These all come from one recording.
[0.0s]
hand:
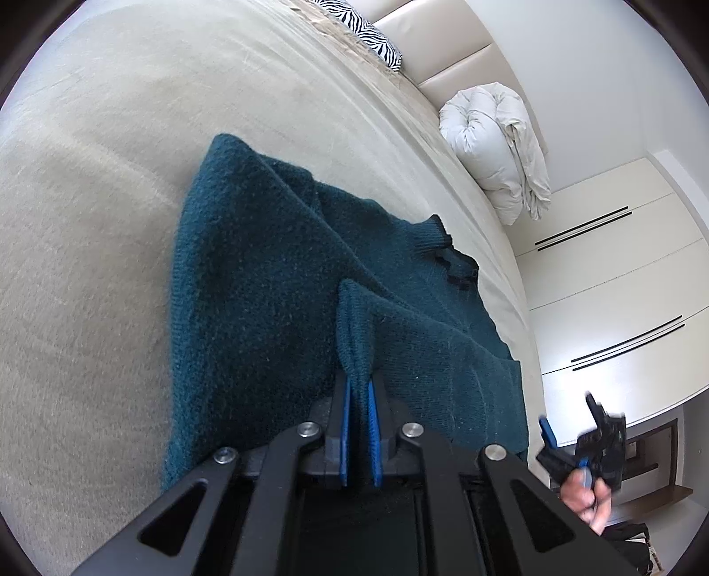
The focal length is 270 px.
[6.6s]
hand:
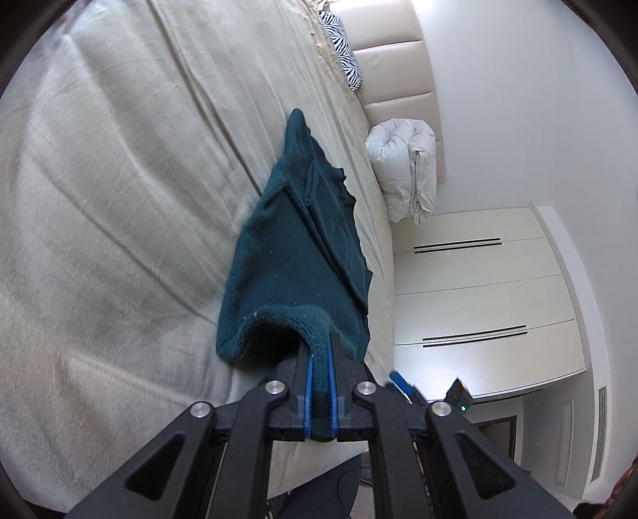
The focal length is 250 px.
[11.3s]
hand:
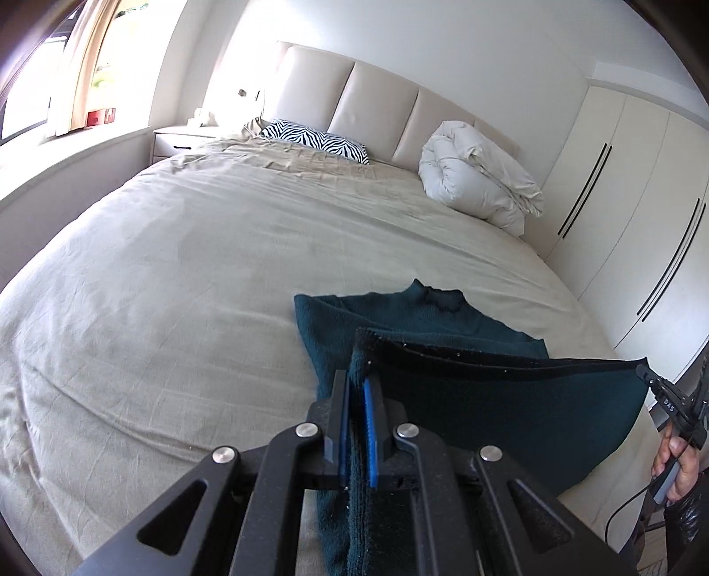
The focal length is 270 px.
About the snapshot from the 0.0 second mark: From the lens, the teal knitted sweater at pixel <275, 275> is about 10 cm away.
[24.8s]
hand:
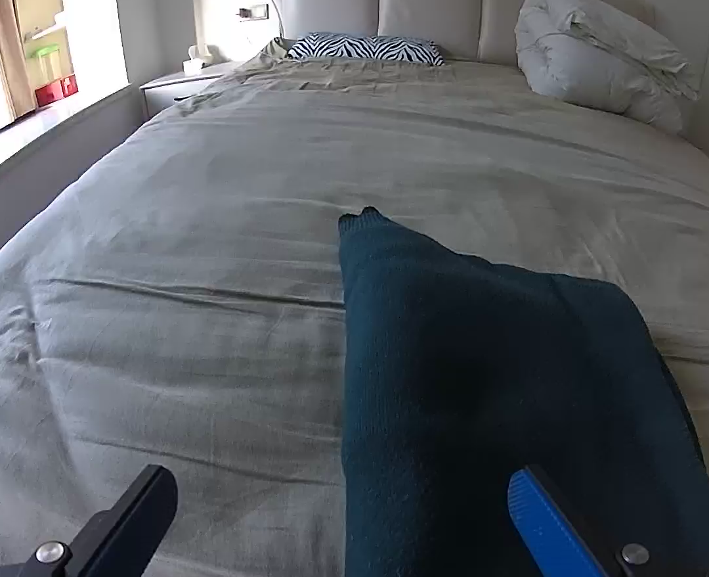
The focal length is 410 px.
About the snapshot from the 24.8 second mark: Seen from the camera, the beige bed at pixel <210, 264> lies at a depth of 33 cm.
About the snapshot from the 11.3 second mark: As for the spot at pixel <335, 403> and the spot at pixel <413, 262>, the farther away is the spot at pixel <413, 262>.
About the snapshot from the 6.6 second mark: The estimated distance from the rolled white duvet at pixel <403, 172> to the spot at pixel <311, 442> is 143 cm.
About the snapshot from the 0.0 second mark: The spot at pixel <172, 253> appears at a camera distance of 7 cm.
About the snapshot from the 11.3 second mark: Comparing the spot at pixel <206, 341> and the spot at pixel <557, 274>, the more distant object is the spot at pixel <557, 274>.
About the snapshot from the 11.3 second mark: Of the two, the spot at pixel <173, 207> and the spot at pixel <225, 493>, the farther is the spot at pixel <173, 207>.
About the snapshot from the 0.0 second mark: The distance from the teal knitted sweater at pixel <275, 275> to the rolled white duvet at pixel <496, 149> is 118 cm.
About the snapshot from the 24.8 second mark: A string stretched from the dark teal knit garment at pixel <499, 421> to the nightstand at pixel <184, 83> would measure 196 cm.
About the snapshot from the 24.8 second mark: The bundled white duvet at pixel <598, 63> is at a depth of 101 cm.
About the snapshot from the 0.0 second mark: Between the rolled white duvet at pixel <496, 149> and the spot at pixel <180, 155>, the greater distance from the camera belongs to the rolled white duvet at pixel <496, 149>.
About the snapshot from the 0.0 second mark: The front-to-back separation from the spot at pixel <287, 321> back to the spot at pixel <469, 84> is 96 cm.
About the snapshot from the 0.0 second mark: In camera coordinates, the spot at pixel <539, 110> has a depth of 125 cm.
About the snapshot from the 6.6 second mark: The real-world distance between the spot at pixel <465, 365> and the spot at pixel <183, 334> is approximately 208 cm.
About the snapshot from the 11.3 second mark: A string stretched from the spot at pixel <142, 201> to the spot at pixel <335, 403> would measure 51 cm.
